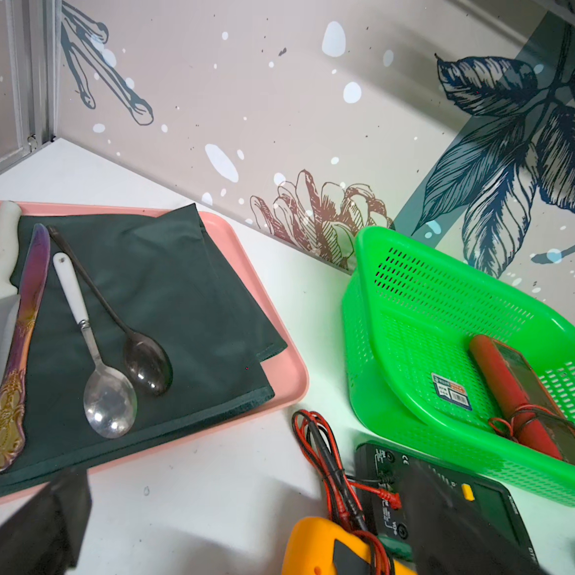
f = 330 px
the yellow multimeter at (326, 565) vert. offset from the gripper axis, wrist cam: Down by 15.3 centimetres.
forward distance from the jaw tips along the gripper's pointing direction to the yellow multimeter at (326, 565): 5.2 centimetres.
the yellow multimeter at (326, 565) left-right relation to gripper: Right.
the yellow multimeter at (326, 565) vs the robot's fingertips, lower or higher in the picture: Lower.
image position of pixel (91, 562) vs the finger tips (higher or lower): Lower.
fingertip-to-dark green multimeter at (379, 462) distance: 25.1 centimetres.
